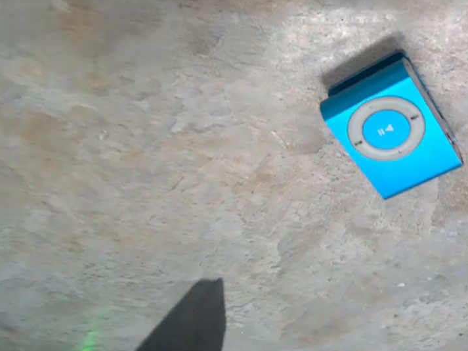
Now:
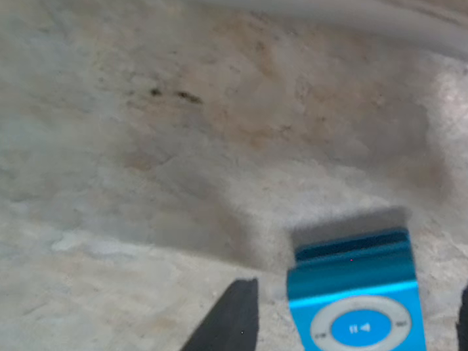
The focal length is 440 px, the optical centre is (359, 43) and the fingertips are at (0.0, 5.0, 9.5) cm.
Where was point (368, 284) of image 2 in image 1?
[378, 90]
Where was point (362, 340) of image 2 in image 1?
[391, 141]
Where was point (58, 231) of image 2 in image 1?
[171, 117]
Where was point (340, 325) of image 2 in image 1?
[369, 130]
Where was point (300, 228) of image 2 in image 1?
[326, 71]
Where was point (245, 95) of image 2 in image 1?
out of view
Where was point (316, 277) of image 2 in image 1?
[342, 100]
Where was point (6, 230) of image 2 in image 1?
[142, 124]
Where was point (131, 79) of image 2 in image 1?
out of view
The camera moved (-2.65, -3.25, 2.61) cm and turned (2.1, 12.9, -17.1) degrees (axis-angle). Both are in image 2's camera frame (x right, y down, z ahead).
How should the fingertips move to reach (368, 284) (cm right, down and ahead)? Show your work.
Same point in image 1: (378, 90)
Lens distortion: small
Corrected for the turn = (378, 90) rotated by (-2.1, -12.9, 17.1) degrees = (262, 96)
Shift in y = 96 − 284 = -188 px
Pixels from centre = 96 − 43 = 53 px
Depth = (focal length × move down − pixels from centre × move ahead) ÷ shift = (440 × (-3.25) − 53 × 2.61) ÷ (-188) = (-1430 − 138.33) ÷ (-188) = -1568.33 ÷ (-188) = 8.3 cm
Right of the camera ≈ 0.2 cm
Down from the camera ≈ 4.3 cm
Offset = (right, down, depth) − fingertips = (0.2, 4.3, 8.3) − (0.0, 5.0, 9.5) = (0.2, -0.7, -1.2) cm
Is that point where the fingertips would close? maybe
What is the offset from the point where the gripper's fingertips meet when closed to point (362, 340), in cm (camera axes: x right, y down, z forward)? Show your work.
Same point in image 1: (391, 141)
Lens distortion: small
Corrected for the turn = (391, 141) rotated by (-2.1, -12.9, 17.1) degrees = (259, 150)
Shift in y = 150 − 340 = -190 px
Pixels from centre = 150 − 43 = 107 px
Depth = (focal length × move down − pixels from centre × move ahead) ÷ shift = (440 × (-3.25) − 107 × 2.61) ÷ (-190) = (-1430 − 279.27) ÷ (-190) = -1709.27 ÷ (-190) = 9.0 cm
Right of the camera ≈ 0.1 cm
Down from the camera ≈ 5.7 cm
Offset = (right, down, depth) − fingertips = (0.1, 5.7, 9.0) − (0.0, 5.0, 9.5) = (0.1, 0.7, -0.5) cm
Is that point where the fingertips would close? yes
